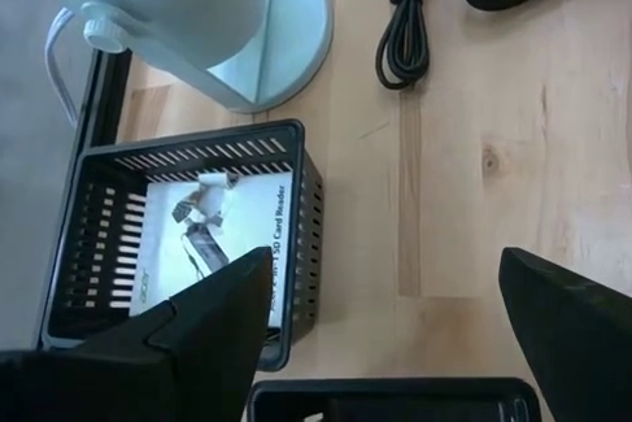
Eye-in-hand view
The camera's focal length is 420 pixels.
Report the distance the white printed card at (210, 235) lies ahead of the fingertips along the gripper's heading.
12 centimeters forward.
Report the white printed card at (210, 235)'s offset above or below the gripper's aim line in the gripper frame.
5 centimeters down.
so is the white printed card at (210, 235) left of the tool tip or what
yes
